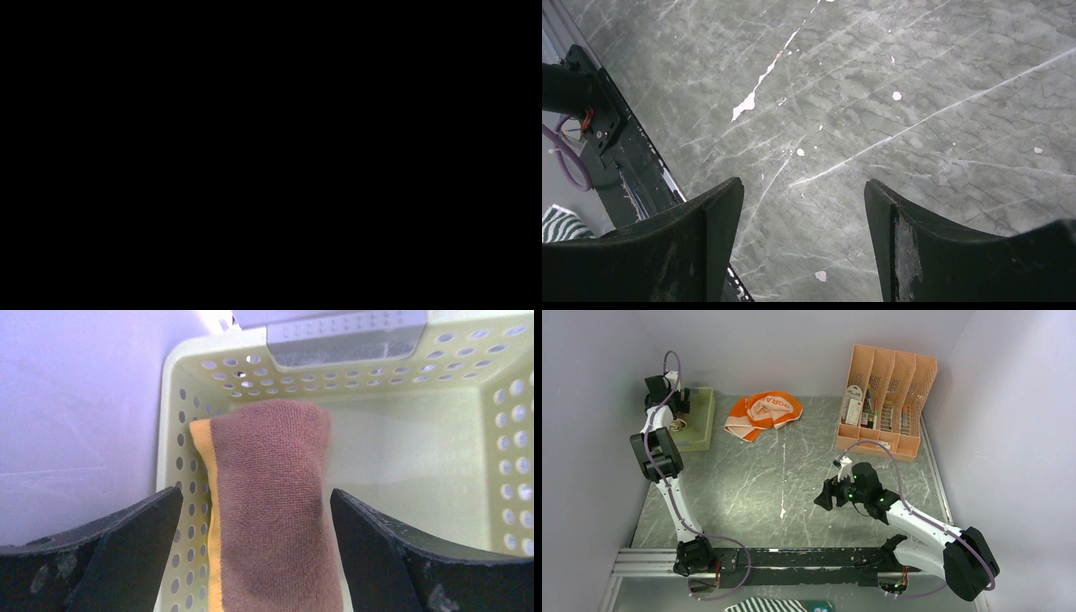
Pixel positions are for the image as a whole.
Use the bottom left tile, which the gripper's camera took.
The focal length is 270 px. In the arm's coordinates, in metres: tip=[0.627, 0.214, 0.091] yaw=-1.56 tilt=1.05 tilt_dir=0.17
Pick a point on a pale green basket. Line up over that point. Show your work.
Pale green basket: at (409, 436)
Spot straight below the gripper: (255, 494)
Gap right in the picture ~ 0.093 m
Gap up in the picture ~ 0.044 m
Picture right, in the arm's axes = (cos(yaw), sin(yaw)) = (cos(-1.56), sin(-1.56)) = (0.011, -1.000)
Picture up, in the arm's axes = (-sin(yaw), cos(yaw)) = (1.000, 0.011)
Move = gap right * picture right + gap up * picture up = 0.093 * (0.011, -1.000) + 0.044 * (1.000, 0.011) = (0.045, -0.093) m
Goal = tip + move = (0.627, 0.214) + (0.045, -0.093) = (0.672, 0.121) m
Distance to move = sqrt(0.045**2 + (-0.093)**2) = 0.103 m
Lined up to begin with (within 0.02 m)? 0.103 >= 0.02, so no
